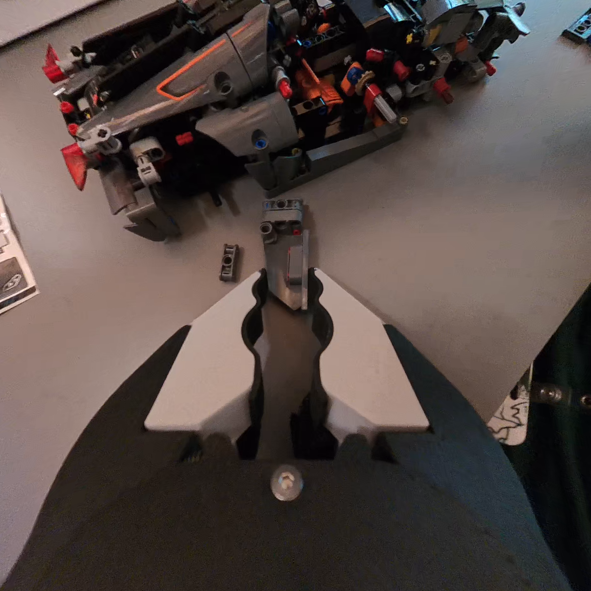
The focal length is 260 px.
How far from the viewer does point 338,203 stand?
17.0 centimetres

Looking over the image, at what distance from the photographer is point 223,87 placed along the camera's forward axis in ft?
0.420

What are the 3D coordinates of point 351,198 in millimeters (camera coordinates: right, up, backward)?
(36, 62, -171)

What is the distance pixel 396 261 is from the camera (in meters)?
0.160

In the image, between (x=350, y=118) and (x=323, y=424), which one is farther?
(x=350, y=118)

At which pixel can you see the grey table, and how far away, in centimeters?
(450, 223), 16.5 centimeters

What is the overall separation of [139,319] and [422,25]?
0.232m

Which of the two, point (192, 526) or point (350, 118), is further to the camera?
point (350, 118)

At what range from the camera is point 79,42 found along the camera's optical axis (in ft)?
0.691

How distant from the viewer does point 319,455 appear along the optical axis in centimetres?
13.3

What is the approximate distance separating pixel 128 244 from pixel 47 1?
242 millimetres

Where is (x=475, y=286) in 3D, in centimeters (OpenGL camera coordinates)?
(10.4, 0.5, -15.5)

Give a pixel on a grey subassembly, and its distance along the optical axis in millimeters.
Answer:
(282,244), 155 millimeters

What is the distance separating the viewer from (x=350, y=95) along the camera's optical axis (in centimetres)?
17.3

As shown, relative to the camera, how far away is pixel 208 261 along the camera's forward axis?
0.531 ft

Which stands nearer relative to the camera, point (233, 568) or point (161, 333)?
point (233, 568)

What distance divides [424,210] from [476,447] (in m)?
0.146

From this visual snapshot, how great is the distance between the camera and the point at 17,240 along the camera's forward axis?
6.56 inches

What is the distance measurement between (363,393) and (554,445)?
14.3cm
